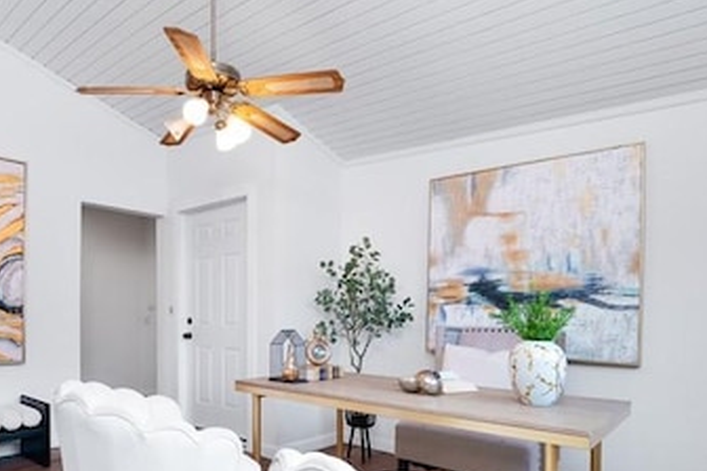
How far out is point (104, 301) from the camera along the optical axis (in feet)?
18.8

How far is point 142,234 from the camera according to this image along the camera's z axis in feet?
20.2

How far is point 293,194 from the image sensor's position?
4298 millimetres

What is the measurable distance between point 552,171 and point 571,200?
0.23 metres

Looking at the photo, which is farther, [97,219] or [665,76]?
[97,219]

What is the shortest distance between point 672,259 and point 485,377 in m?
1.20

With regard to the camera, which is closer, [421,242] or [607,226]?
[607,226]

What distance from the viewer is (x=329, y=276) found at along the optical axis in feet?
15.0

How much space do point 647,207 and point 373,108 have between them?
175 cm

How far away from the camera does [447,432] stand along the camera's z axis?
318 centimetres

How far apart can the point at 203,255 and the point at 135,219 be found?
1.88 meters

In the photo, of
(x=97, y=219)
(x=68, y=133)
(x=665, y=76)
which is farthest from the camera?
(x=97, y=219)

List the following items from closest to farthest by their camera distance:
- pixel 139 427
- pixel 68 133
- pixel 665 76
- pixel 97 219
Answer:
1. pixel 139 427
2. pixel 665 76
3. pixel 68 133
4. pixel 97 219

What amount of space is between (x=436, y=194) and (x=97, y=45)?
2609 millimetres

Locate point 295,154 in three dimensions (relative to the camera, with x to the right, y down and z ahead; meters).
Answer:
(-0.49, -0.59, 4.35)

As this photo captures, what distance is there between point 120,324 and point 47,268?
2.07 m

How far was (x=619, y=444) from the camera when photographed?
138 inches

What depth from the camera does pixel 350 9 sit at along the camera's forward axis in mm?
3207

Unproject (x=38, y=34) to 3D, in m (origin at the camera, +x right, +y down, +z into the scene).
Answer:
(-2.22, -1.40, 3.74)

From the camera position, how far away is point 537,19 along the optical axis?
10.3ft

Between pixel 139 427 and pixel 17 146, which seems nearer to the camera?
pixel 139 427

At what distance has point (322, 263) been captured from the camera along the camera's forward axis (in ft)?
14.8

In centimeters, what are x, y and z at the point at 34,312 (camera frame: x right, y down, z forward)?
(-245, 58, 383)
